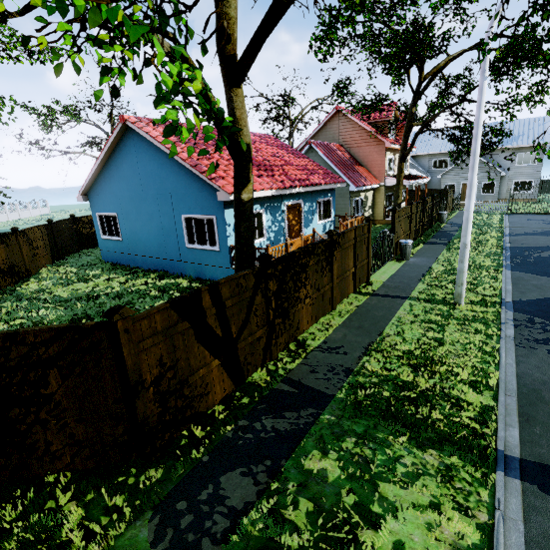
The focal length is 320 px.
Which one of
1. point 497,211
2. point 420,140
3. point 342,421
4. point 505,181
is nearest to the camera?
point 342,421

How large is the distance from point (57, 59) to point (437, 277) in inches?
526

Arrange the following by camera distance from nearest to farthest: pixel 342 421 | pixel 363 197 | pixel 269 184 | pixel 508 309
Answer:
pixel 342 421
pixel 508 309
pixel 269 184
pixel 363 197

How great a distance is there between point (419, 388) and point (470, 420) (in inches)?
40.0

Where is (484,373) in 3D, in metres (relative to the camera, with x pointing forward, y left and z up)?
(6.86, -4.65, -2.19)

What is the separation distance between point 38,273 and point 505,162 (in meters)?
45.5

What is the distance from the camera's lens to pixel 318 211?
18.6m

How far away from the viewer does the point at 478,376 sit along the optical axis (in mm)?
6744

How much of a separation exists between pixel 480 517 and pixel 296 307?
17.5ft

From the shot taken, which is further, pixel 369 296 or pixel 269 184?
pixel 269 184

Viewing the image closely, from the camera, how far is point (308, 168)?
18691mm

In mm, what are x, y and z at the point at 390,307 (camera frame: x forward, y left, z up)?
(10339, -3825, -1080)

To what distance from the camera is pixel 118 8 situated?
1768 mm

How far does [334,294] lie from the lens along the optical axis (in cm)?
1021

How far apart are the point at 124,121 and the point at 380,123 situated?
63.8ft

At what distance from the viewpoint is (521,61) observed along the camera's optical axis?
12871 millimetres

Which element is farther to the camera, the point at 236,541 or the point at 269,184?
the point at 269,184

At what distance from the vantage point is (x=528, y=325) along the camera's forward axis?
8.81m

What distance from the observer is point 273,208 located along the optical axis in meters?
14.9

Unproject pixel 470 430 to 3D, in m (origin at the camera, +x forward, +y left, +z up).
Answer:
(5.30, -3.35, -2.66)

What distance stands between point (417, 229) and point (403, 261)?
5359 millimetres

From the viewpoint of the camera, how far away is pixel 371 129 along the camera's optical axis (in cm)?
2490

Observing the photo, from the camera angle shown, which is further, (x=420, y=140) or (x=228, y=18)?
(x=420, y=140)
